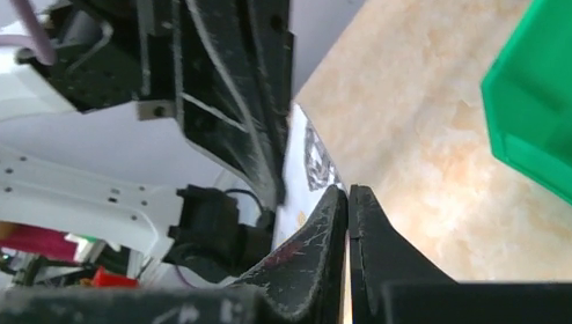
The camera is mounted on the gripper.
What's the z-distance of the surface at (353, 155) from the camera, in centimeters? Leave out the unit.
58.7
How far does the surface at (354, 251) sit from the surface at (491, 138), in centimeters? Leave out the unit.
28.2
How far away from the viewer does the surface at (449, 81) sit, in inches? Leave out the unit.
18.9
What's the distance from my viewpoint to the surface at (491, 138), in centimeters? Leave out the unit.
34.3
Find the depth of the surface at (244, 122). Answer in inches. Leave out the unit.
8.6
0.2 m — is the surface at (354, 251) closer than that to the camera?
yes
